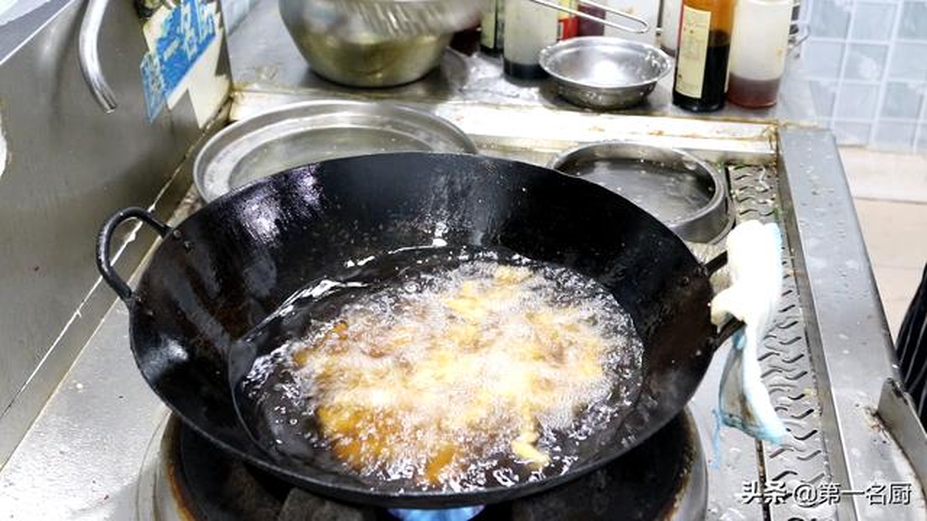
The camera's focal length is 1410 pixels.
Between the shallow metal dish at (317,139) and the black wok at (380,219), the one that comes first in depth is the black wok.
The span of the shallow metal dish at (317,139) along its longest direction is 27 cm.
The actual distance between the wok handle at (109,238) and the black wok at (380,219) is close to 28 cm.
